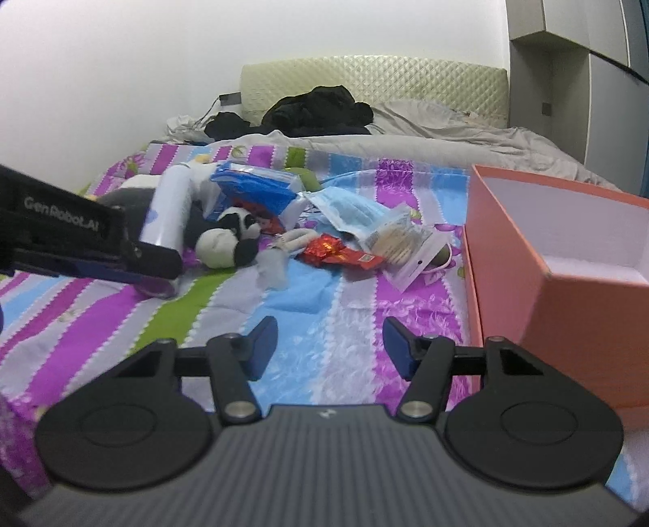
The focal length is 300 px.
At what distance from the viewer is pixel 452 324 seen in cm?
25.0

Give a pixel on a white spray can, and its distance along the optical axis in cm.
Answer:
(168,211), 35.4 cm

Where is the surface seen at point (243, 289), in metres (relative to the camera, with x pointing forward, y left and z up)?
(0.322, 0.094, -0.042)

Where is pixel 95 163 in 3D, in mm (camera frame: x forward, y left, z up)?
(1141, 1182, 441)

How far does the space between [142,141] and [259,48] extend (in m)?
1.042

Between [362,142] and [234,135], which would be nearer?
[362,142]

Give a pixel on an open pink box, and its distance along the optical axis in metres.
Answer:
(568, 260), 0.343 metres

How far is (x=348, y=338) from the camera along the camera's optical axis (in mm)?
246

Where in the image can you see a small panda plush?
[231, 239]

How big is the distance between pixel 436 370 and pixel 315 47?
2.189 meters

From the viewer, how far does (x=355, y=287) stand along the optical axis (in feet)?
1.061

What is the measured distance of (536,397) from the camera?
0.168ft

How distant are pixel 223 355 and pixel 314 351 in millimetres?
166

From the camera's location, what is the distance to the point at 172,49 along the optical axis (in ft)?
5.074

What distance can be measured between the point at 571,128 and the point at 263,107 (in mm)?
2150

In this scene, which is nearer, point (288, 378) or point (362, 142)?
point (288, 378)

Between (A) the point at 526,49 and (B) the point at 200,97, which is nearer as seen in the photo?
(A) the point at 526,49

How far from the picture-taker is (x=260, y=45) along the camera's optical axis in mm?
1747

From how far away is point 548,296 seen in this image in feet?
0.328

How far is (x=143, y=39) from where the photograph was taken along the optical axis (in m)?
1.250
